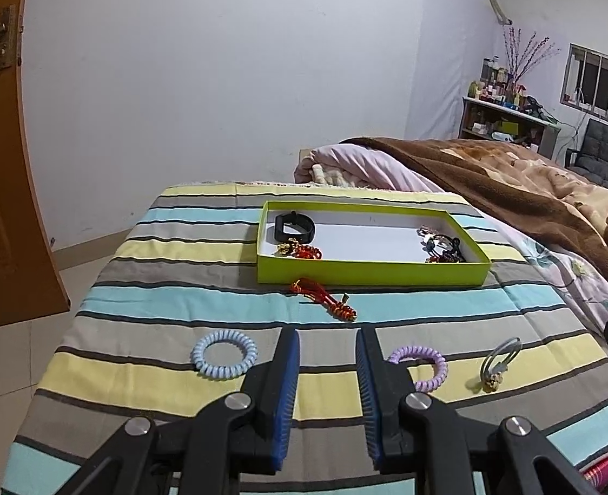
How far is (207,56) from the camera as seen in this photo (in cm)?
113.9

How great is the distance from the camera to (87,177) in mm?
1096

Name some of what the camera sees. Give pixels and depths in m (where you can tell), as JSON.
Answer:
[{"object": "red tassel charm", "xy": [325, 301], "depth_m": 0.332}, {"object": "flower", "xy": [499, 364], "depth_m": 0.259}, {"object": "green tray", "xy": [369, 272], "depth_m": 0.350}, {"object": "purple coil tie", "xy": [425, 366]}, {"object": "brown blanket", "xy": [547, 204], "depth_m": 0.719}, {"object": "black band", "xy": [296, 228]}]

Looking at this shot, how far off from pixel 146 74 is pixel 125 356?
3.880ft

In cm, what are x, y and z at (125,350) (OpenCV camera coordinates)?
(-16.0, 8.9, 25.4)

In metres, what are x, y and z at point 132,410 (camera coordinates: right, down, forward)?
(-0.131, 0.121, 0.205)

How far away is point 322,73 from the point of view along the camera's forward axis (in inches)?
57.83

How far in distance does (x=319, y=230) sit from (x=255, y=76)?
44.23 inches

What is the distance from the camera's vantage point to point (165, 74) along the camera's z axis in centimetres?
108.6

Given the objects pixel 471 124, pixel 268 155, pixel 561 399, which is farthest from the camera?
pixel 471 124

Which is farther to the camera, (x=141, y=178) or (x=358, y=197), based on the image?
(x=141, y=178)

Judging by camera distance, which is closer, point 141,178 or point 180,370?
point 180,370

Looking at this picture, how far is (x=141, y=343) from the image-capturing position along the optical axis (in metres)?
0.266

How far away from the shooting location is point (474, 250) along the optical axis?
39.7 centimetres

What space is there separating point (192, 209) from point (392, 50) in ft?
5.525

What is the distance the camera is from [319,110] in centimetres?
156.3

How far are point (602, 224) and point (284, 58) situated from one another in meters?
1.404

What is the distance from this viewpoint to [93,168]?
1.094 m
